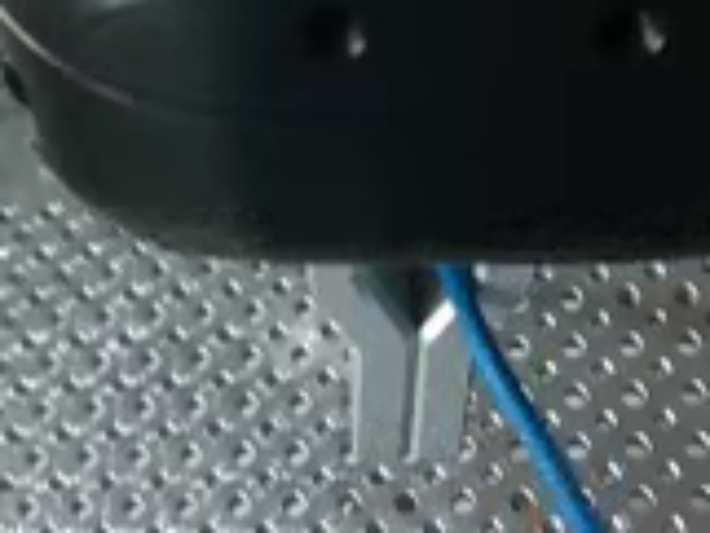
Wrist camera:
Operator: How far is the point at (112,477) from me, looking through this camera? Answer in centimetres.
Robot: I'd say 48.8 cm.
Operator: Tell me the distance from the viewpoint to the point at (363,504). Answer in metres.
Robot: The point at (363,504) sits about 0.468 m away.
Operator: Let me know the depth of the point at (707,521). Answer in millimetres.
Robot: The depth is 448 mm.
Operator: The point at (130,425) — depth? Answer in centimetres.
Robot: Close to 49.8 cm.
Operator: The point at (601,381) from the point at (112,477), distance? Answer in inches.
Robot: The distance is about 7.1 in.
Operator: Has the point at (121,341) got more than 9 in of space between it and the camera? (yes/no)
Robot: Yes
